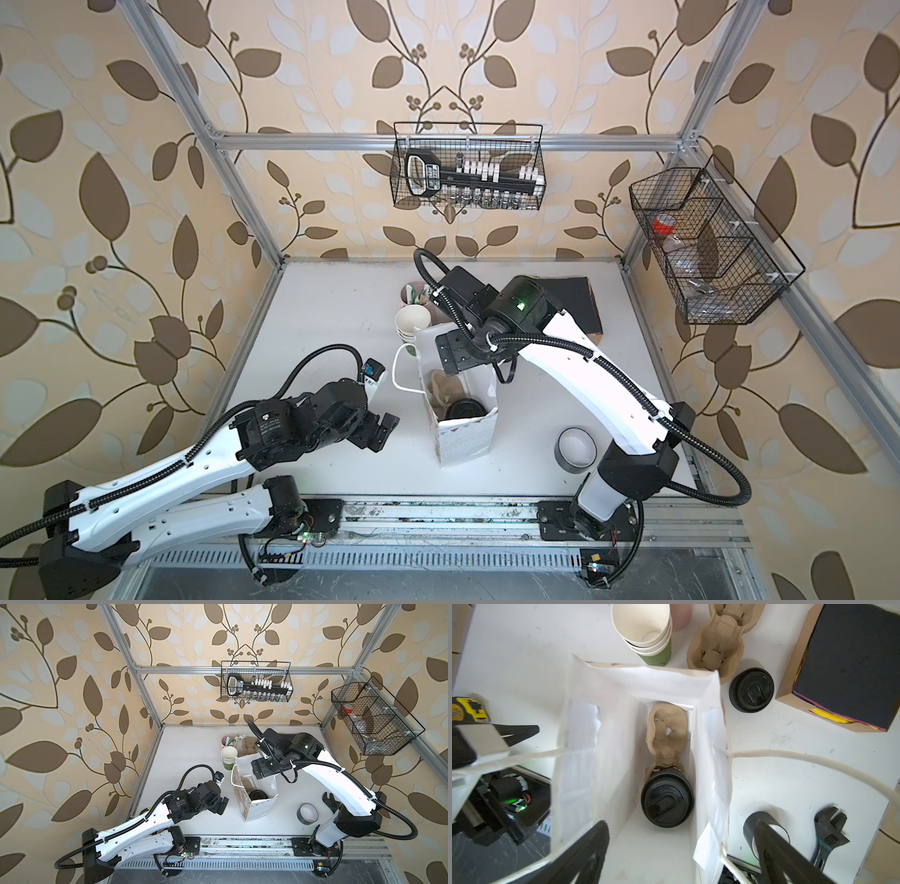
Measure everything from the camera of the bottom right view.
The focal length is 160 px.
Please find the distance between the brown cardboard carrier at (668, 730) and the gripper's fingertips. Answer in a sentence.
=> The distance separating the brown cardboard carrier at (668, 730) from the fingertips is 24.4 cm.
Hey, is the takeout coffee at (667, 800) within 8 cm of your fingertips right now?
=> no
